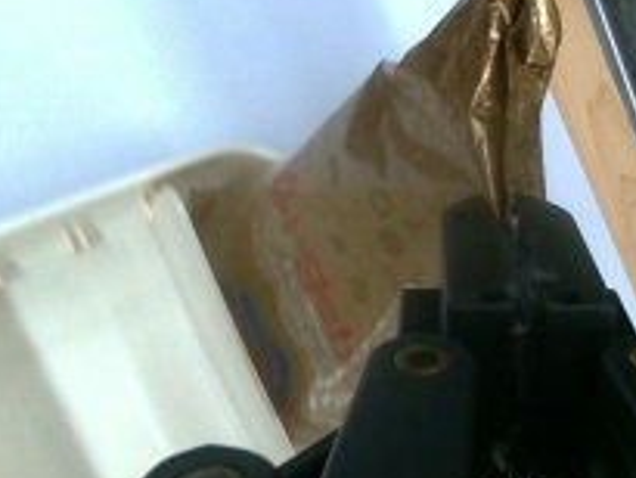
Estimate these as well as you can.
depth to the spot at (20, 17) - 236 mm
camera-to-spot at (162, 41) distance - 251 mm
the spot at (631, 190) depth (from camera) - 355 mm
